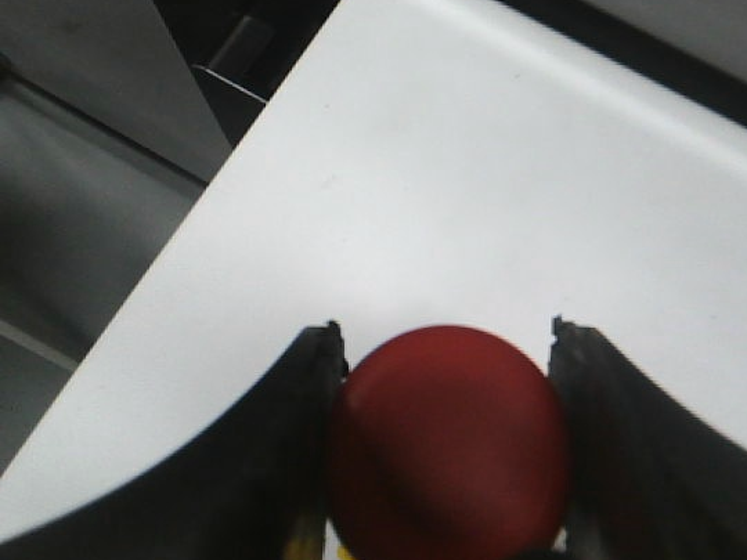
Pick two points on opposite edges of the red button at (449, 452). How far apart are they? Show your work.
Real size: about 3.6 cm
Endpoints: (328, 452), (567, 452)
Size in pixels = 567 - 328 = 239 px
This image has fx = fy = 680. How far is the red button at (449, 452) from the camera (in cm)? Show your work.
Depth = focal length * real size / size in pixels = 680 * 3.6 / 239 = 10.2 cm
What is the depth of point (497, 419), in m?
0.10
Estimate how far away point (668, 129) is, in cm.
24.0
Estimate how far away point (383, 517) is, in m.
0.10
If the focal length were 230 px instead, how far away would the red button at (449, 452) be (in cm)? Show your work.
Depth = focal length * real size / size in pixels = 230 * 3.6 / 239 = 3.5 cm
